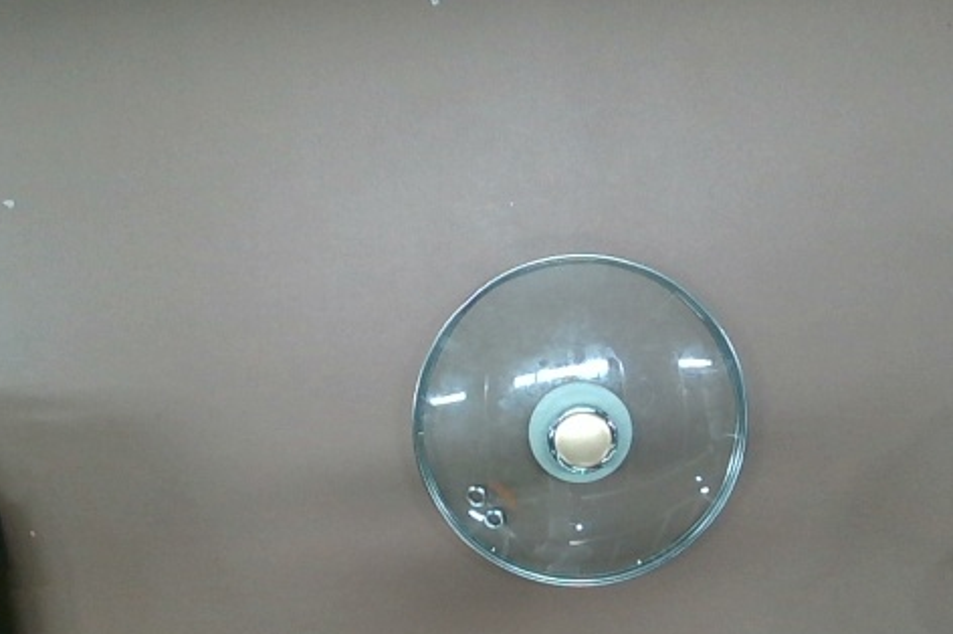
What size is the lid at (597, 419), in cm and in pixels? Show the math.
True size ~ 23.5 cm
Edge pixels: (414, 419), (746, 419)
Apparent size = 746 - 414 = 332 px
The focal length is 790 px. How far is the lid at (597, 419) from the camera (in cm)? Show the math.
Depth = focal length * true size / apparent size = 790 * 23.5 / 332 = 55.9 cm
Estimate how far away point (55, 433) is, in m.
0.575
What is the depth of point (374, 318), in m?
0.554
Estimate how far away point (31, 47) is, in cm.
53.7
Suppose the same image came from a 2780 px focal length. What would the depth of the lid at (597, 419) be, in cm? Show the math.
Depth = focal length * true size / apparent size = 2780 * 23.5 / 332 = 196.8 cm
